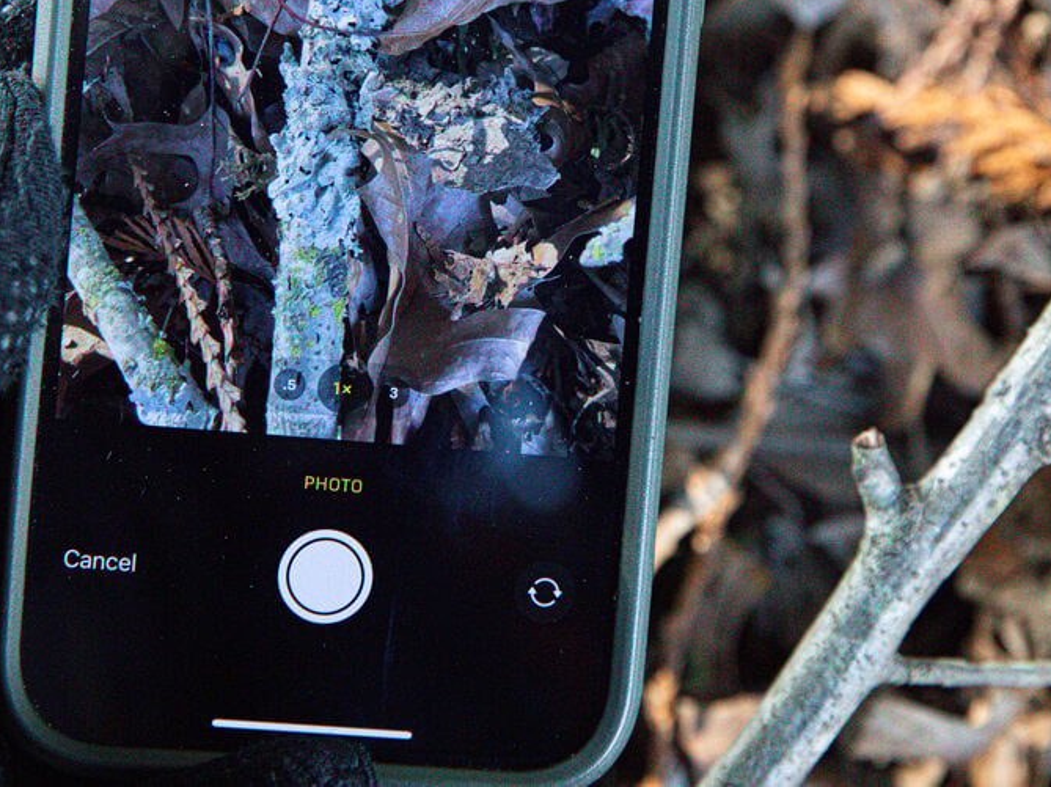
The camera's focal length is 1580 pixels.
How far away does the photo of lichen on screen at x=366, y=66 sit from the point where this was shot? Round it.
18 centimetres
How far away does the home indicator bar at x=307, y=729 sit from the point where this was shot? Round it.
18 centimetres
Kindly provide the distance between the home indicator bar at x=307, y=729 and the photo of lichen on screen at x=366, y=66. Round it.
8 centimetres
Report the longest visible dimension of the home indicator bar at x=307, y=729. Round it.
2 centimetres
